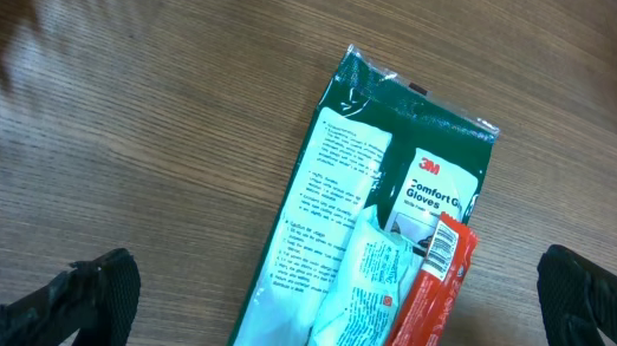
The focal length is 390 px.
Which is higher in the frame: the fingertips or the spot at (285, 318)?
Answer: the fingertips
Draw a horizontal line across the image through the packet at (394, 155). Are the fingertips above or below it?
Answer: below
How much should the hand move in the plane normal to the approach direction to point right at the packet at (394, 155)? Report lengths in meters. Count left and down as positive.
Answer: [-0.038, 0.055]
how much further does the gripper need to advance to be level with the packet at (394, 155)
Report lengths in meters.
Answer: 0.158
